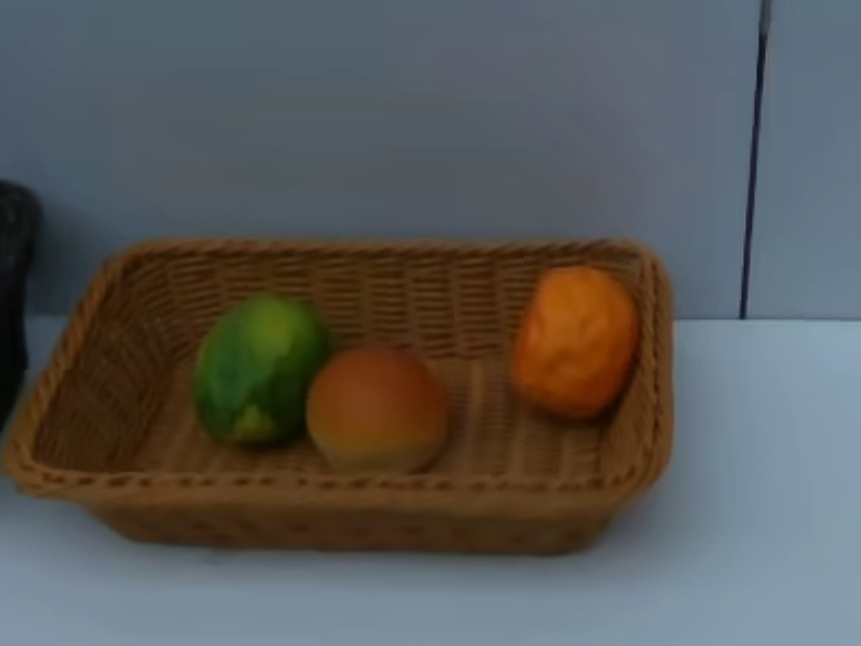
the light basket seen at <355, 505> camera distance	0.550 m
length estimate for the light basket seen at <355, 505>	0.294 m
